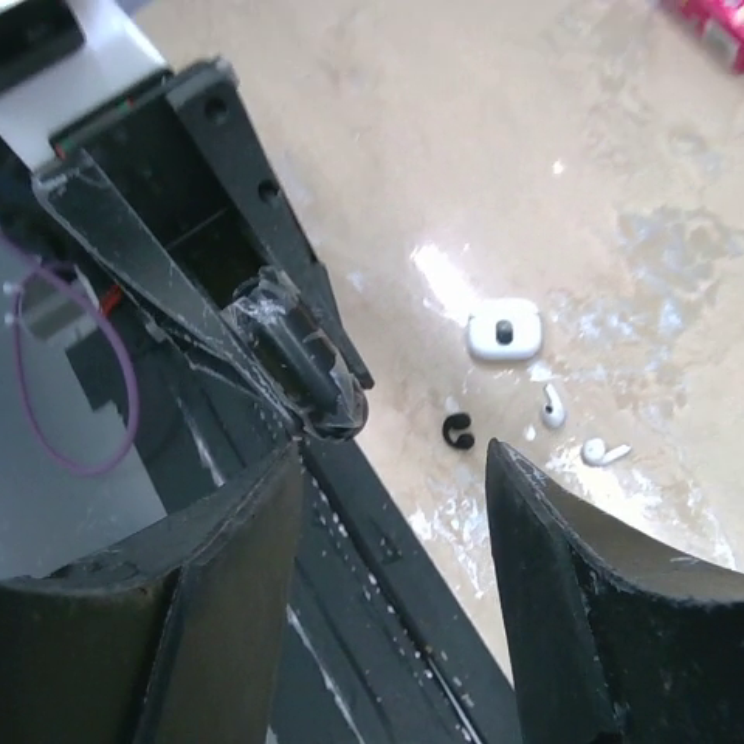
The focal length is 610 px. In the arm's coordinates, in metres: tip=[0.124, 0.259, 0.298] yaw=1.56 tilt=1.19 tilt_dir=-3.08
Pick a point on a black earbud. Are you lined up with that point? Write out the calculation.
Black earbud: at (454, 422)
Going straight down, the gripper lands at: (471, 530)
Offset right in the image ~ -0.009 m
Offset up in the image ~ 0.075 m
Image right, in the arm's axes = (cos(yaw), sin(yaw)) = (cos(1.56), sin(1.56)) = (0.011, 1.000)
Image up, in the arm's axes = (-sin(yaw), cos(yaw)) = (-1.000, 0.011)
Move = offset right * image right + offset up * image up = -0.009 * (0.011, 1.000) + 0.075 * (-1.000, 0.011) = (-0.075, -0.008) m
Goal = tip + move = (0.124, 0.259) + (-0.075, -0.008) = (0.049, 0.251) m
Length of the move = sqrt((-0.075)**2 + (-0.008)**2) = 0.075 m
Lined up (within 0.02 m)? 0.075 >= 0.02, so no
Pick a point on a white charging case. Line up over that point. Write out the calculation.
White charging case: at (502, 326)
Going straight down, the gripper lands at: (471, 530)
Offset right in the image ~ 0.029 m
Offset up in the image ~ 0.138 m
Image right, in the arm's axes = (cos(yaw), sin(yaw)) = (cos(1.56), sin(1.56)) = (0.011, 1.000)
Image up, in the arm's axes = (-sin(yaw), cos(yaw)) = (-1.000, 0.011)
Move = offset right * image right + offset up * image up = 0.029 * (0.011, 1.000) + 0.138 * (-1.000, 0.011) = (-0.138, 0.031) m
Goal = tip + move = (0.124, 0.259) + (-0.138, 0.031) = (-0.014, 0.290) m
Length of the move = sqrt((-0.138)**2 + 0.031**2) = 0.141 m
Lined up already (within 0.02 m)? 0.141 >= 0.02, so no
